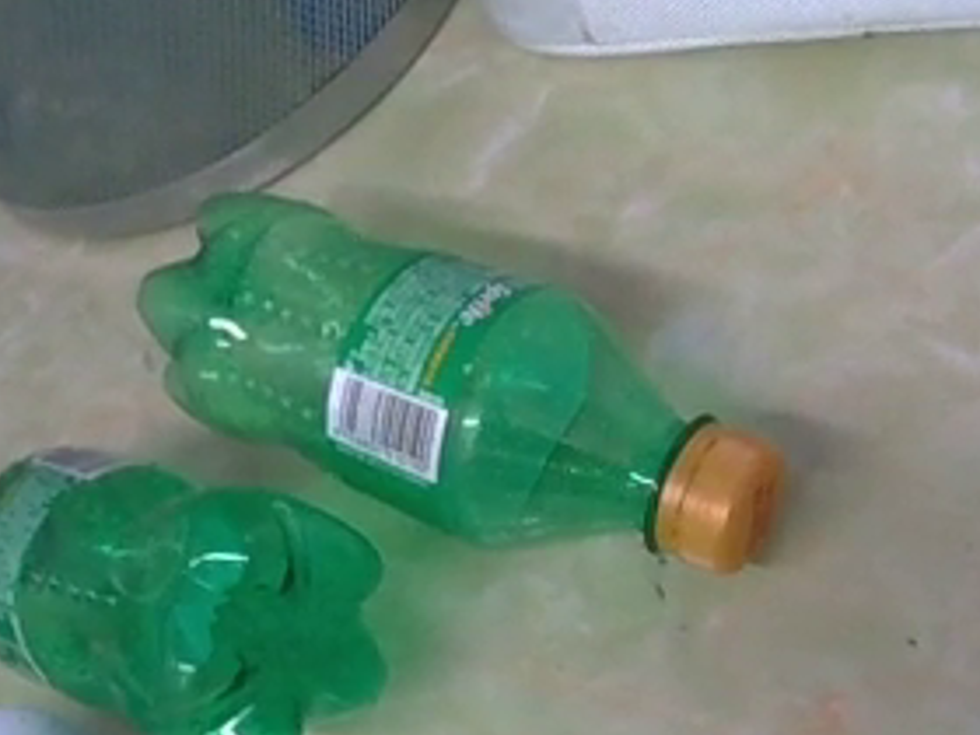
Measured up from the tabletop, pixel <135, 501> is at 59mm.
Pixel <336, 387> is 56mm above the tabletop.
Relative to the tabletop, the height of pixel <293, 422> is 47mm.
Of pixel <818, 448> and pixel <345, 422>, pixel <345, 422> is higher.
